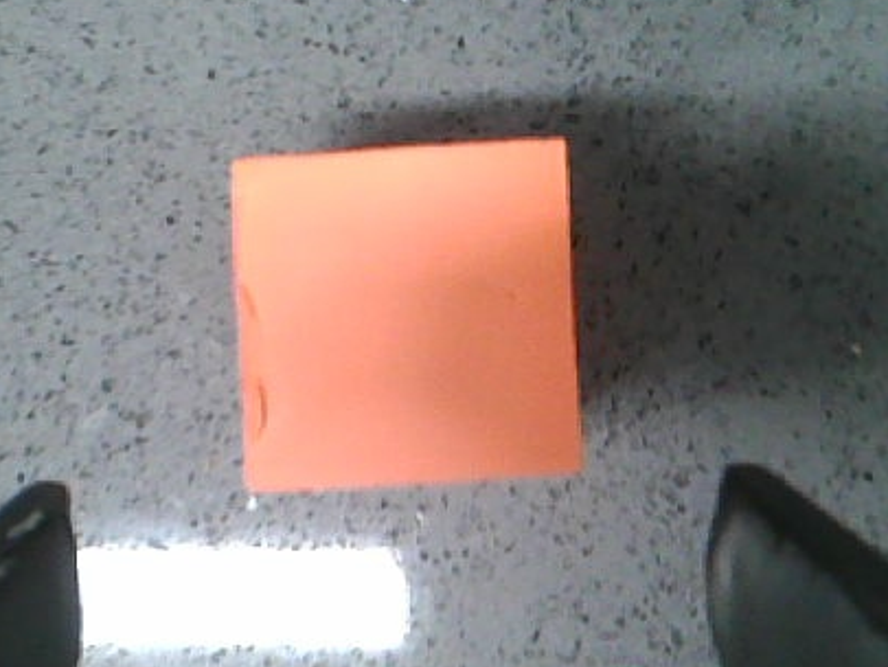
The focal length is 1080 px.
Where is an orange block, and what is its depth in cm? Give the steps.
Position in the image: (406, 277)
Edge pixels: (397, 148), (415, 481)
Apparent size = √((415 - 397)² + (481 - 148)²) = 333 px
Real size ≈ 6.0 cm
Depth = focal length × real size / apparent size = 1080 × 6.0 / 333 = 19.5 cm
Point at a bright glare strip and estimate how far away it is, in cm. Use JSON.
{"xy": [187, 595], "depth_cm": 25.3}
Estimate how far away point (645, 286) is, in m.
0.25
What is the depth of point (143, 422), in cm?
25.5
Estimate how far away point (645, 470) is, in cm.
24.9
